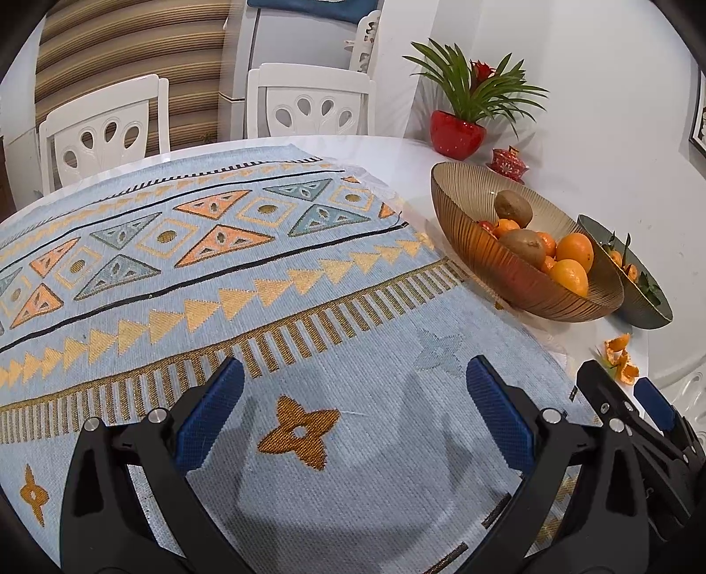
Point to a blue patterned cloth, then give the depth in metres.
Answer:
[221, 273], 0.186 metres

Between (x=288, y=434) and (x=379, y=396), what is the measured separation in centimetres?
5.4

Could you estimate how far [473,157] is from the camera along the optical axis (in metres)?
0.716

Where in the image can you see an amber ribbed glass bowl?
(490, 255)

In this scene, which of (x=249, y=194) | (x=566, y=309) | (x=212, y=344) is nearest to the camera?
(x=212, y=344)

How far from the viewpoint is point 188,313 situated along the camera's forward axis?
156 millimetres

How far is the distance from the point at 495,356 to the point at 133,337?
9.75 inches

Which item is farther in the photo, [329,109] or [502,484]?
[329,109]

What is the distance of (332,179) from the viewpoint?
31.7 cm

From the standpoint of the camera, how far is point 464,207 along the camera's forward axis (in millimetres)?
339

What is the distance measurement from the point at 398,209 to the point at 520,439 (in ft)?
0.894

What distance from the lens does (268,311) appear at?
0.171 m

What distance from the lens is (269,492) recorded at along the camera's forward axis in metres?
0.094

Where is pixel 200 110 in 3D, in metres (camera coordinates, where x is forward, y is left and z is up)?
(1.186, 0.908, 1.025)

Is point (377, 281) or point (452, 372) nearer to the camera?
point (452, 372)

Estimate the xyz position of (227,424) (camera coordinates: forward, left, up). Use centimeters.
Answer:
(11.4, 6.4, -7.1)

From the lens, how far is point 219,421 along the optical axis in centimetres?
8.1

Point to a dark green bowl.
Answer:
[645, 304]

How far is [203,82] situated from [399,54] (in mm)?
1225

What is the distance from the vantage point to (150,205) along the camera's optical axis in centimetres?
22.3
